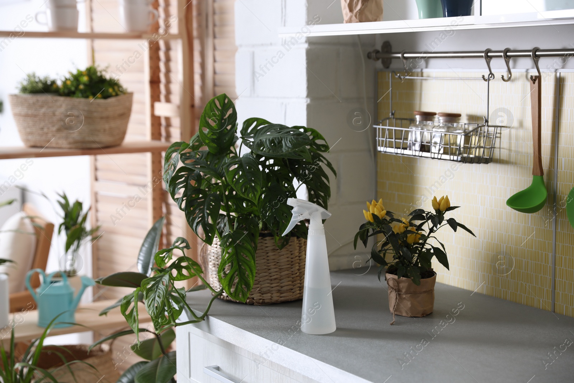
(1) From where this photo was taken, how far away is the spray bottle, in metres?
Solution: 1.81 m.
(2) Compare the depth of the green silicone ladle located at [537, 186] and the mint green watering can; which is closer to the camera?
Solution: The green silicone ladle.
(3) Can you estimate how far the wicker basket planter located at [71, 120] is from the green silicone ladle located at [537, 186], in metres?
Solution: 1.40 m.
